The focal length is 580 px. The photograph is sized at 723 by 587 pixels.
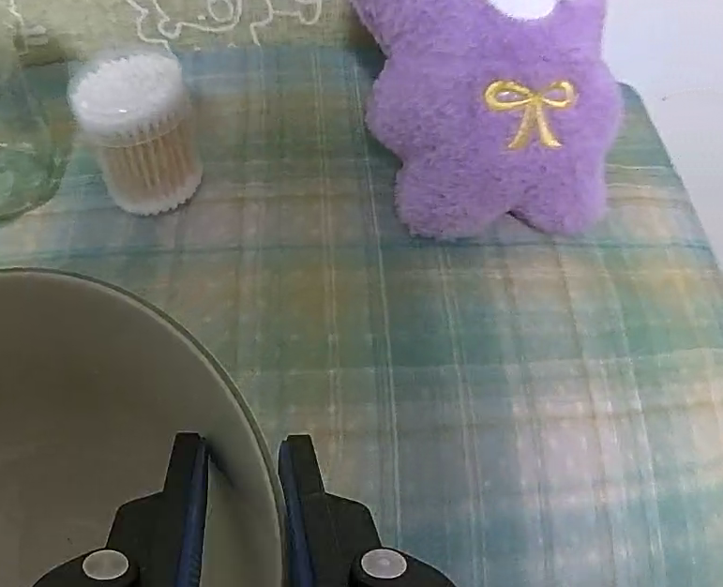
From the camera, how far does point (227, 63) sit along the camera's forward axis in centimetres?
34.6

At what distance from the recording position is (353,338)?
0.263 meters

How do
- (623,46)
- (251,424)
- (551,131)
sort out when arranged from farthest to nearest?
(623,46) → (551,131) → (251,424)

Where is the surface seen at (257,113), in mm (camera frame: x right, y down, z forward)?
(-61, -110, 337)

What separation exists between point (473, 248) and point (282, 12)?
7.68 inches

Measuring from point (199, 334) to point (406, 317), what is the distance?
0.317ft

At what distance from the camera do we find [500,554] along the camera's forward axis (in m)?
0.215

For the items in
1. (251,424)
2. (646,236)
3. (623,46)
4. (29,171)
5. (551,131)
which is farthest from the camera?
(623,46)

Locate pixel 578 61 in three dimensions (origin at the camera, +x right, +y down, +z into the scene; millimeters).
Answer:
(106, -107, 244)

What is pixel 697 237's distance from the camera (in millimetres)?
311

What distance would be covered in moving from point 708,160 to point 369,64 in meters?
0.355

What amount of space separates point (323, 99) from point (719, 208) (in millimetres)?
457

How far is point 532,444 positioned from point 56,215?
0.274m

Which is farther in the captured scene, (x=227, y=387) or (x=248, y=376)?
(x=248, y=376)

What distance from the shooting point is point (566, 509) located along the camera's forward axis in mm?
226

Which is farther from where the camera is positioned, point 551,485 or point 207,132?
point 207,132

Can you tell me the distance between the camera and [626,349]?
0.880 feet

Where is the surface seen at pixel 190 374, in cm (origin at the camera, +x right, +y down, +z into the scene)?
(-3.4, 1.6, 11.2)

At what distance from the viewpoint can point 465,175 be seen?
262mm

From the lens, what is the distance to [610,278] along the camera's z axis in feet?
0.951

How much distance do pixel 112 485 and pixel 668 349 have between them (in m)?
0.263

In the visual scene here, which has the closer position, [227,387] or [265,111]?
[227,387]

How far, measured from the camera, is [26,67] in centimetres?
34.3
